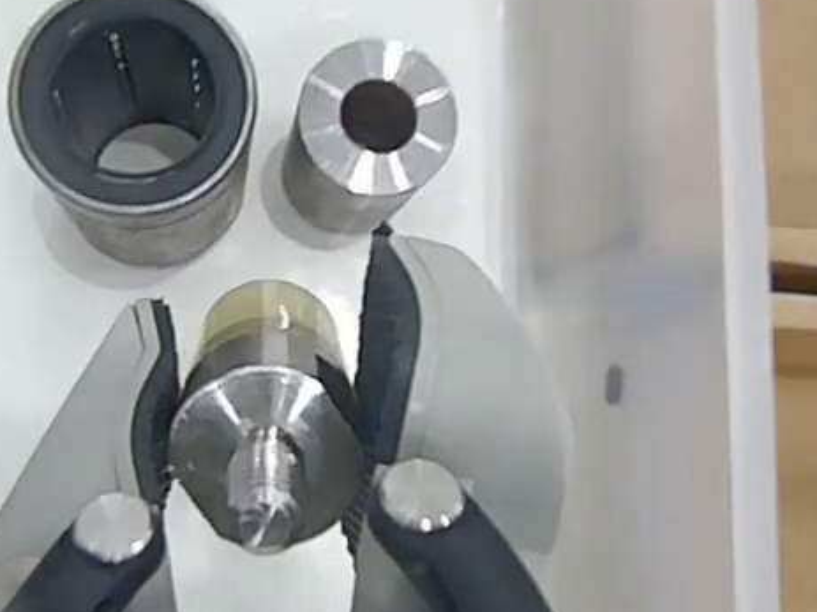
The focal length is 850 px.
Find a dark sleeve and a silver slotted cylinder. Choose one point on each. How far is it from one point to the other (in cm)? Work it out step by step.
Dark sleeve: at (133, 122), depth ≈ 23.8 cm
Silver slotted cylinder: at (371, 133), depth ≈ 20.1 cm
Offset in the image plane ≈ 6.5 cm
Depth offset = 23.8 - 20.1 = 3.7 cm
Total distance = √(offset in the image plane² + depth offset²) = √(6.5² + 3.7²) = 7.5 cm
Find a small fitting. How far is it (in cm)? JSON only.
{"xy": [254, 440], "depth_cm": 10.7}
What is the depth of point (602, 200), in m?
0.205
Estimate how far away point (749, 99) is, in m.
0.156
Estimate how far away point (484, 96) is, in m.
0.255
